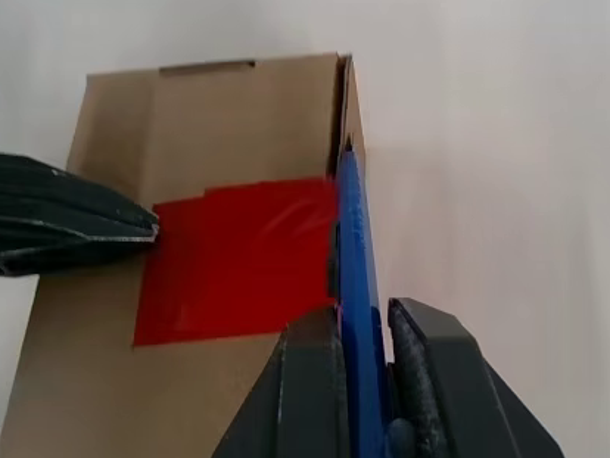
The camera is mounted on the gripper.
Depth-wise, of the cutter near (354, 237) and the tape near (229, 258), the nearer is the cutter.
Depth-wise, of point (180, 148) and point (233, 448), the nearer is point (233, 448).
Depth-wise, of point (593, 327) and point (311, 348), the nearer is point (311, 348).
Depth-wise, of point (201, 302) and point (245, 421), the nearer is point (245, 421).
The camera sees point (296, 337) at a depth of 7.6 centimeters.
